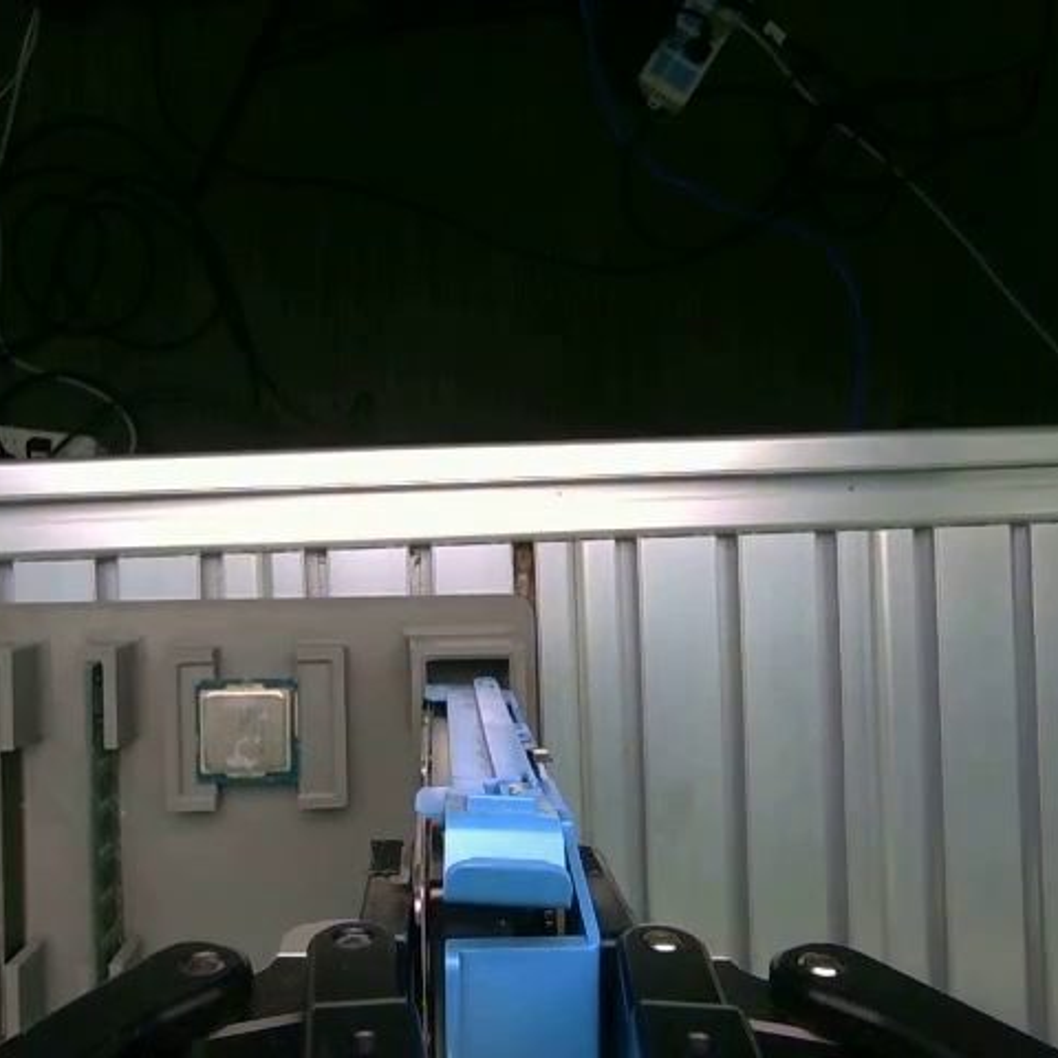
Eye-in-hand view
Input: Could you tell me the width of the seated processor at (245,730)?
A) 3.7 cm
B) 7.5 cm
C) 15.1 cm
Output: A
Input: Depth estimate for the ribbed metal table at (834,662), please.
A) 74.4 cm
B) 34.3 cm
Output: B
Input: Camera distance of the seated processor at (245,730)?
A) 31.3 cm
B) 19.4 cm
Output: A
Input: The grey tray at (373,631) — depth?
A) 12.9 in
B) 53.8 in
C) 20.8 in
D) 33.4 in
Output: A
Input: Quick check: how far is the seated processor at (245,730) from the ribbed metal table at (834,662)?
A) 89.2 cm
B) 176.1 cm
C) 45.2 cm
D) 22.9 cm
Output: D
